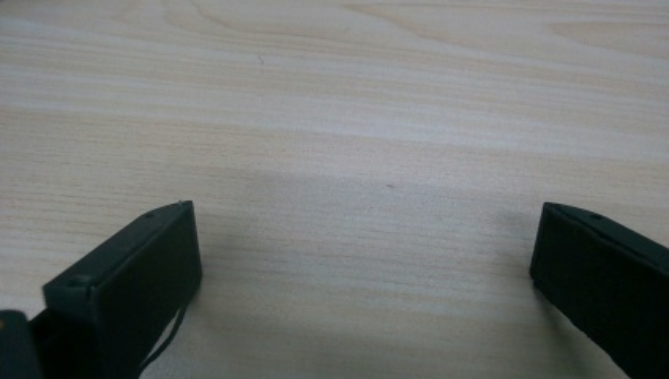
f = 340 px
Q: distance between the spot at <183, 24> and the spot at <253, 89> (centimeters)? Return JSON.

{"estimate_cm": 6.0}

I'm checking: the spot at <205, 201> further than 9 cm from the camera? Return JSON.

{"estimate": true}

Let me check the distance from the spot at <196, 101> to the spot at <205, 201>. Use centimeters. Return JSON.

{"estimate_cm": 5.0}

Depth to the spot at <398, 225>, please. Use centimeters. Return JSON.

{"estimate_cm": 12.9}

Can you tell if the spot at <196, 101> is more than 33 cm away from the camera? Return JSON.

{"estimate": false}

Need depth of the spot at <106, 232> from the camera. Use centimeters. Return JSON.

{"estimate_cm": 12.7}

